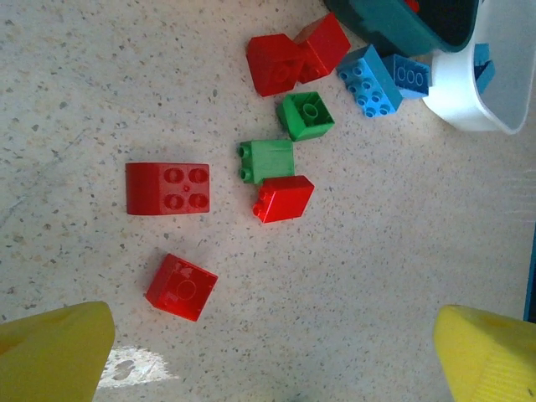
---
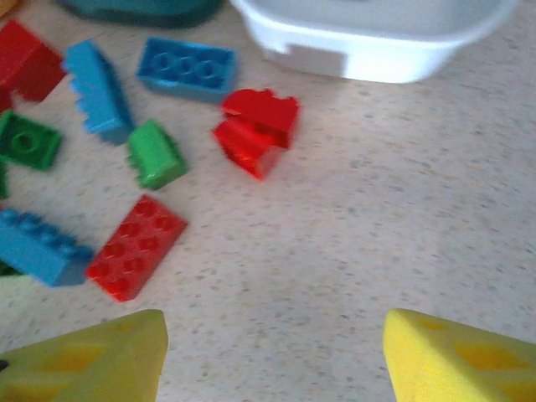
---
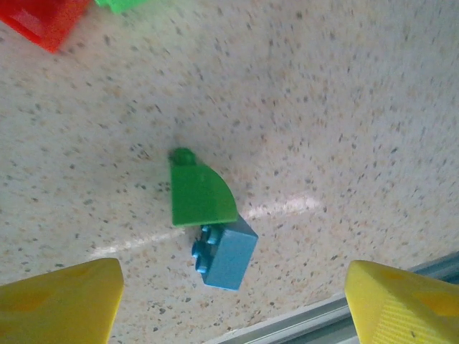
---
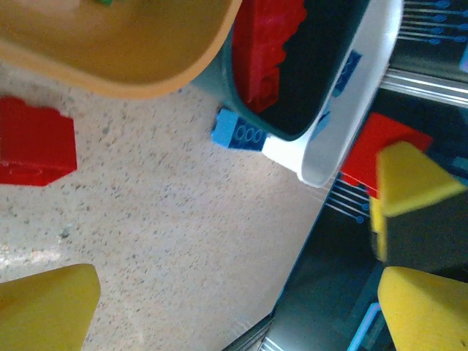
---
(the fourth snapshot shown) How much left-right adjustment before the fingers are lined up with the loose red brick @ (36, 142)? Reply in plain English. About 9 cm to the left, I think.
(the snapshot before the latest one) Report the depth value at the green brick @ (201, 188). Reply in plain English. About 13 cm.
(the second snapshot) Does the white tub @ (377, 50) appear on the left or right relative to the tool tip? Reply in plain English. Looks like right.
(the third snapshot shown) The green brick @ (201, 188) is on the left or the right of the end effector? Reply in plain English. Left.
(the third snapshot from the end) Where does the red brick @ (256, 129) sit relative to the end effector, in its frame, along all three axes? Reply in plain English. 1 cm to the left, 2 cm up and 13 cm forward, relative to the hand.
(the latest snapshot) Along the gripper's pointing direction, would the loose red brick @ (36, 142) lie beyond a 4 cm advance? Yep.
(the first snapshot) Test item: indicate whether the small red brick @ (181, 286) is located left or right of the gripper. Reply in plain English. Left, I think.
